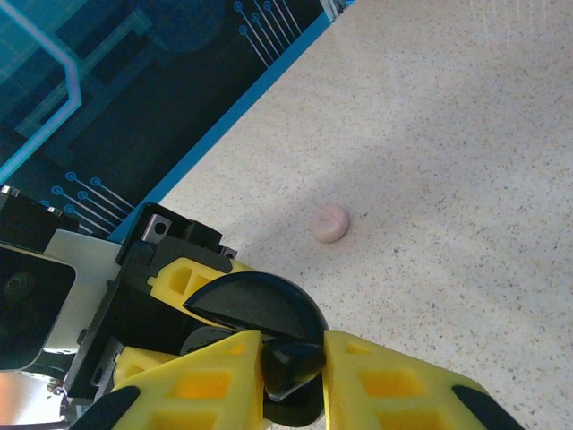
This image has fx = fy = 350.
(1) Which of the surface at (331, 208) and the surface at (544, 279) is at the front, depth-wise?
Solution: The surface at (544, 279).
(2) From the camera's point of view, is the surface at (317, 311) or the surface at (110, 167) farther away?
Solution: The surface at (110, 167).
(3) Which is farther away in this picture, the surface at (278, 27) or the surface at (311, 374)?
Solution: The surface at (278, 27).
(4) I want to know how far the surface at (42, 91) is from the camera. Use millimetres.
Solution: 586 millimetres.
